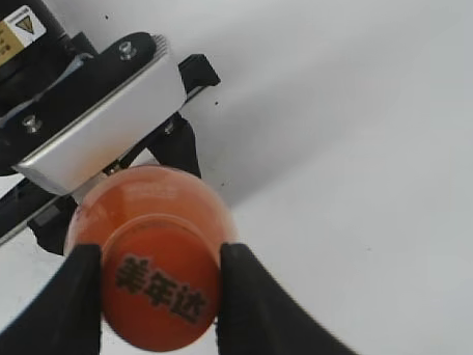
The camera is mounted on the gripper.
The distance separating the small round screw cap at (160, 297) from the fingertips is 0.3 in.
